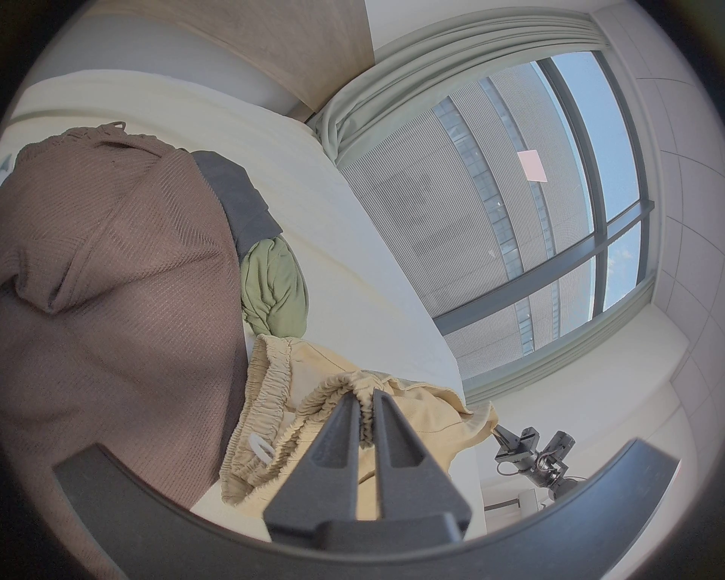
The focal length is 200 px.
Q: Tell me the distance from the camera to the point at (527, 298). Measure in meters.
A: 1.23
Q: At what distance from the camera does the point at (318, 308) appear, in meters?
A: 0.30
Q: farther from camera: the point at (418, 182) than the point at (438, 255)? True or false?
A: False.
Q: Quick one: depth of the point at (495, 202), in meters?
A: 1.02
